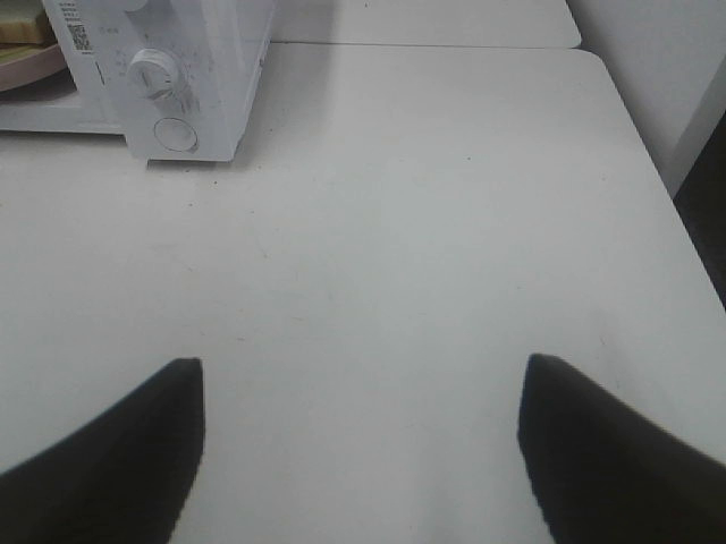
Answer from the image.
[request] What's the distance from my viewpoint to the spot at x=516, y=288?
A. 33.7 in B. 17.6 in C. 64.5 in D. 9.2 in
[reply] B
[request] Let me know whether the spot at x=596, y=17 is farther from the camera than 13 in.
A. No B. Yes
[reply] B
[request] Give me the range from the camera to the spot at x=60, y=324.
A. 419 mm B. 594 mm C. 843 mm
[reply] A
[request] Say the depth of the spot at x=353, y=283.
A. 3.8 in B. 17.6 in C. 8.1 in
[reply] B
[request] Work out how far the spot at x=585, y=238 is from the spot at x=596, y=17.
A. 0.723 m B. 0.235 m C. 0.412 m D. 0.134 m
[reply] C
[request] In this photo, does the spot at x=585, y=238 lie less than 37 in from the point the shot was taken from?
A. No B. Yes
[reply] B
